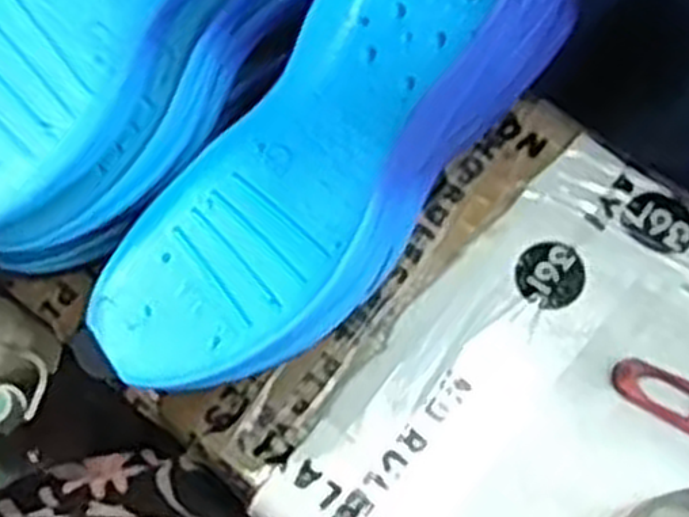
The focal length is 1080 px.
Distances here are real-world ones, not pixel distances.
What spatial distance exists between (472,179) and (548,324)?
82mm

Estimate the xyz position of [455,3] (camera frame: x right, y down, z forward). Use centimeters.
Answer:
(4.3, -9.9, 42.1)

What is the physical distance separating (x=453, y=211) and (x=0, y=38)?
234 mm

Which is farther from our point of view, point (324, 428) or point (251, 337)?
point (324, 428)

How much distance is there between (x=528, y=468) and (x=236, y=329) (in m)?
0.154

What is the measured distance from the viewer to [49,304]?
0.521m

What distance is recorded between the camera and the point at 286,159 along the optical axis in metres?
0.450

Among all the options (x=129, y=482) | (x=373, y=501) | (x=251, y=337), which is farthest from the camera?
(x=129, y=482)

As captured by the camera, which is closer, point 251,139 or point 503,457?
point 251,139

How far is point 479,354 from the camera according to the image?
511 mm

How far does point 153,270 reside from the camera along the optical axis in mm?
457

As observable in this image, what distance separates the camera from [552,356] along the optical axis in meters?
0.513

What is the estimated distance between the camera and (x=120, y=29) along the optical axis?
0.416 m

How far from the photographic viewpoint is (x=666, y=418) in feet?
1.654

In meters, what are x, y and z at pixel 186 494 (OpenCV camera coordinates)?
(-0.081, 0.121, 0.551)

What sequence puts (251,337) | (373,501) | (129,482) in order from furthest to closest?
(129,482) → (373,501) → (251,337)

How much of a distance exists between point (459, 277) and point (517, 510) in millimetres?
109

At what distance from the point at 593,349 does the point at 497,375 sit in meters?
0.046

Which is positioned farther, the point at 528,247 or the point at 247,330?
the point at 528,247

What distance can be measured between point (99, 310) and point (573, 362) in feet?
0.718

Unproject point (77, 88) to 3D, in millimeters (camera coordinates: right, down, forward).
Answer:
(-106, -67, 419)

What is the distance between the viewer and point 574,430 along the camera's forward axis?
1.655 ft

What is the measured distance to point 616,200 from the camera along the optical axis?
0.533 meters
